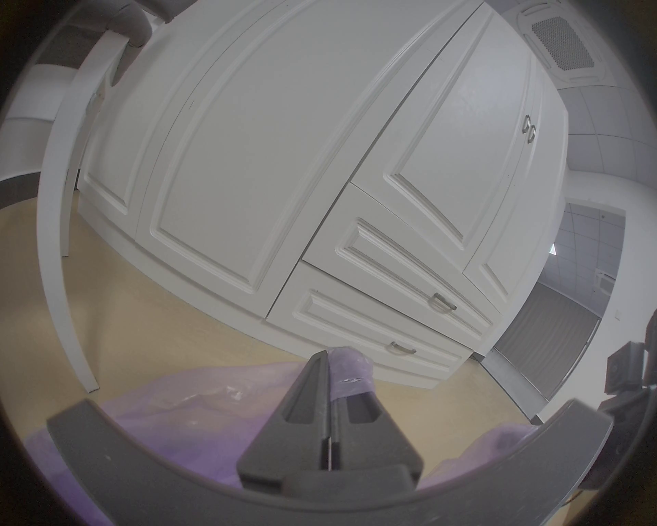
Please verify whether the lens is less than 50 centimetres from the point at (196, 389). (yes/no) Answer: Yes
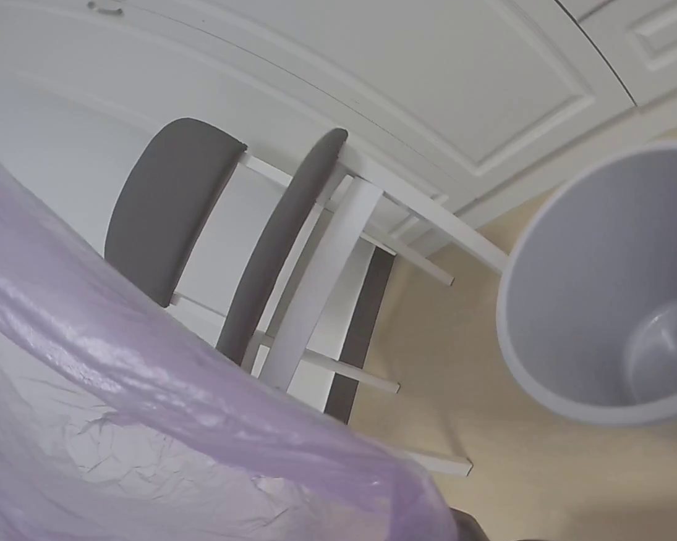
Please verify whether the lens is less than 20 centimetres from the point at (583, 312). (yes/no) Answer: No
